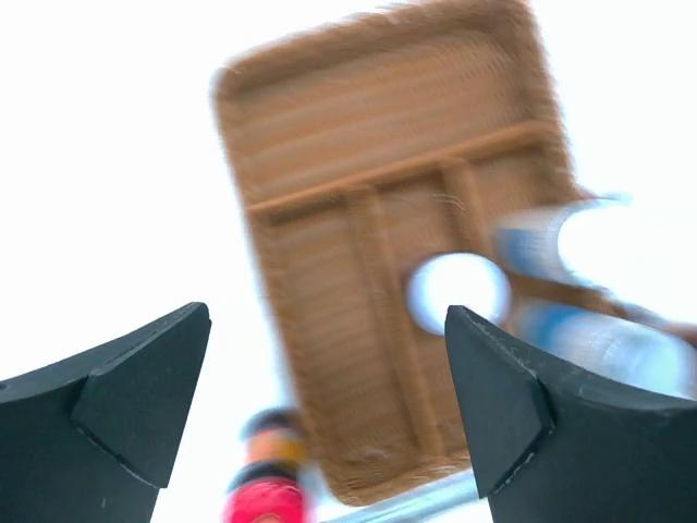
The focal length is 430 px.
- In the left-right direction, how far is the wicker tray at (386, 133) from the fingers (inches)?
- 1.8 in to the right
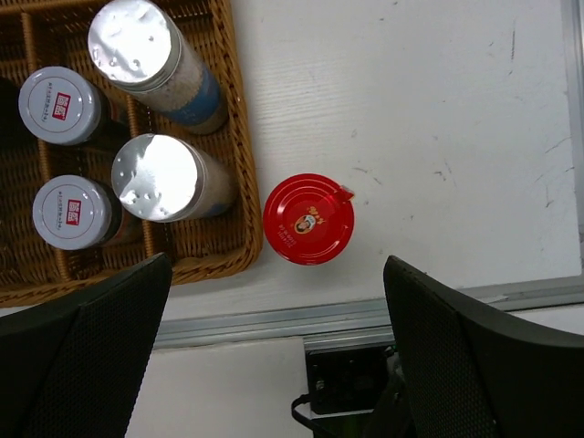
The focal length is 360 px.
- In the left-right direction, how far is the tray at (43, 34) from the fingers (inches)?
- 9.3 in to the left
